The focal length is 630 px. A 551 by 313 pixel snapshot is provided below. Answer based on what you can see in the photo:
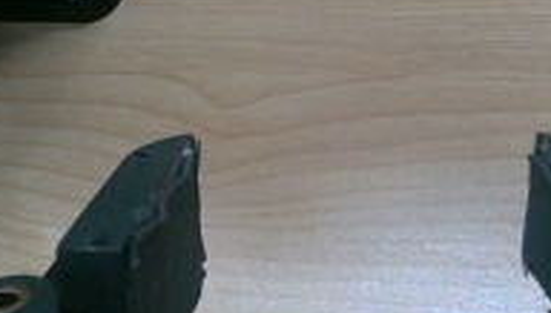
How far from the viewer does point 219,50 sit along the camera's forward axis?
22.5cm

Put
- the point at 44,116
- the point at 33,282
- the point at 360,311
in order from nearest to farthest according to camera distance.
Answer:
the point at 33,282, the point at 360,311, the point at 44,116

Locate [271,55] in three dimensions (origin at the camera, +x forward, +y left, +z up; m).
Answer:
(0.216, 0.001, 0.035)

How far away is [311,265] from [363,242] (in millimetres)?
16

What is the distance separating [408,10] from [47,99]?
0.139m

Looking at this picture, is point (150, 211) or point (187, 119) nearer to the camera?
point (150, 211)

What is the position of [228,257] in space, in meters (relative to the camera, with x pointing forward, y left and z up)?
(0.185, 0.014, -0.029)

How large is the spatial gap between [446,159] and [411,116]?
1.8 centimetres

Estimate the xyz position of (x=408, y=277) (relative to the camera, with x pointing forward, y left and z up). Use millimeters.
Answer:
(164, -35, -32)

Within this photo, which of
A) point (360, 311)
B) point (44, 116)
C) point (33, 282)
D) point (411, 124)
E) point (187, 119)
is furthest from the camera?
point (44, 116)

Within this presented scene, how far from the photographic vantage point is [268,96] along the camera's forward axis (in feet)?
0.682

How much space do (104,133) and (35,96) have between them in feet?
0.136

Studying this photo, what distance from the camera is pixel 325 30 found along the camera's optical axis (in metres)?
0.213

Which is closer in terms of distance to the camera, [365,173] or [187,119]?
[365,173]

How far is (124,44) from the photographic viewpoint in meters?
0.243

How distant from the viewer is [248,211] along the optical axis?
189 millimetres

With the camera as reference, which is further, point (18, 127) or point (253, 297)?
point (18, 127)

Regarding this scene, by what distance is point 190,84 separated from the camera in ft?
0.728

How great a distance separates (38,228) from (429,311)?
131 mm

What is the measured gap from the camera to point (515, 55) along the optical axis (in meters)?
0.184

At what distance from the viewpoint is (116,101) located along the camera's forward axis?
23.0 centimetres

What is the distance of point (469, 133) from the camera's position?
0.177 meters

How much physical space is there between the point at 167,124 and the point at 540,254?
0.146 meters
